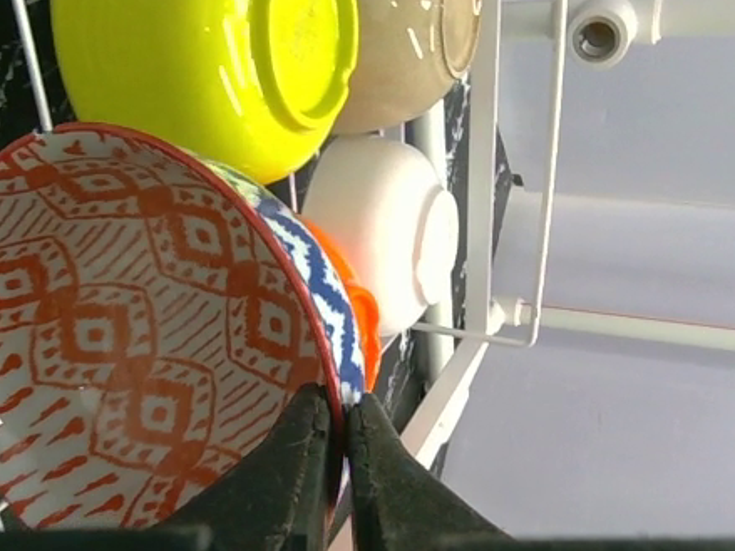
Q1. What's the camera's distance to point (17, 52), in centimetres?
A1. 24.1 centimetres

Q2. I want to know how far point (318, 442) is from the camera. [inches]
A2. 4.5 inches

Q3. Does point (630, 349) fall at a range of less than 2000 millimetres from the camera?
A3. yes

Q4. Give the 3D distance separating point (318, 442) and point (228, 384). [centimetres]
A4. 6.5 centimetres

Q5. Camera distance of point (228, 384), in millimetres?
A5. 175 millimetres

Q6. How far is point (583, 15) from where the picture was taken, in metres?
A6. 0.446 metres

